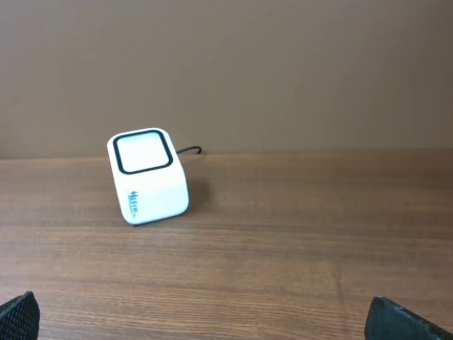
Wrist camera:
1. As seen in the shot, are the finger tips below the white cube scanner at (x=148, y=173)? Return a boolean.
True.
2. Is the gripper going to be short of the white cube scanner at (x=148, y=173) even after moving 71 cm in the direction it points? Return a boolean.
False
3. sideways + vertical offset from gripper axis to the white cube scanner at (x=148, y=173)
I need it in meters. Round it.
It's 0.07 m to the left and 0.09 m down in the gripper's frame.
